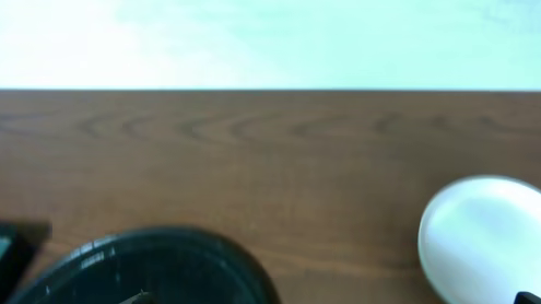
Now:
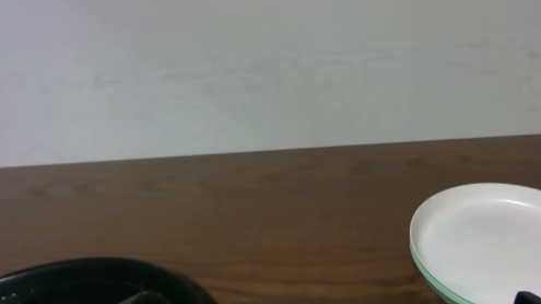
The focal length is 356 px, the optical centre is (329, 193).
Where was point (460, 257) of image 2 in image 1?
[457, 249]
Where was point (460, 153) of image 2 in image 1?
[483, 114]
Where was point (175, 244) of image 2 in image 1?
[224, 207]
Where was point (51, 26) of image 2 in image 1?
out of view
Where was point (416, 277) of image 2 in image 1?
[418, 264]
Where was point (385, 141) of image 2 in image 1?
[411, 90]
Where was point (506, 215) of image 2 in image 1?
[505, 208]
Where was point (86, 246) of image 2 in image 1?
[150, 202]
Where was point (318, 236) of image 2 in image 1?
[344, 211]
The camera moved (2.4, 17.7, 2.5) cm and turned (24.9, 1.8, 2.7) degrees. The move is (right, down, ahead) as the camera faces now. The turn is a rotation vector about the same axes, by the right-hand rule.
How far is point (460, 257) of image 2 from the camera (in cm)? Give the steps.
In image 1: (457, 249)
Lens distortion: small
With the camera's turn undone = (457, 249) rotated by (-24.9, -1.8, -2.7) degrees = (473, 422)
Disparity in y = 422 − 257 = 165 px
Pixels from centre = 422 − 193 = 229 px
Depth = (focal length × move down − pixels from centre × move ahead) / disparity = (356 × 17.7 − 229 × 2.5) / 165 = (6301.2 − 572.5) / 165 = 5728.7 / 165 = 34.7 cm
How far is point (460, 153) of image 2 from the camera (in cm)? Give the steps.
In image 1: (483, 114)
Lens distortion: small
With the camera's turn undone = (483, 114) rotated by (-24.9, -1.8, -2.7) degrees = (469, 264)
Disparity in y = 264 − 153 = 111 px
Pixels from centre = 264 − 193 = 71 px
Depth = (focal length × move down − pixels from centre × move ahead) / disparity = (356 × 17.7 − 71 × 2.5) / 111 = (6301.2 − 177.5) / 111 = 6123.7 / 111 = 55.2 cm
